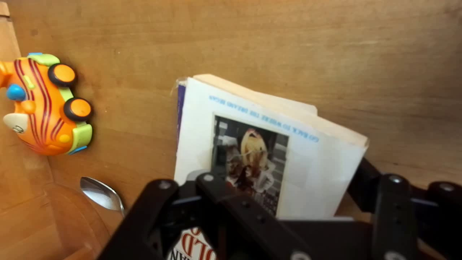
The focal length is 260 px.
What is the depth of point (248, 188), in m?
0.150
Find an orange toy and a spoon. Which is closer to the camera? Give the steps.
Orange toy: pixel (45, 108), depth ≈ 28.8 cm
Spoon: pixel (101, 193), depth ≈ 33.4 cm
Compare the depths: 28.8 < 33.4
Closer to the camera: orange toy
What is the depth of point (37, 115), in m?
0.284
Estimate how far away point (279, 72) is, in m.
0.183
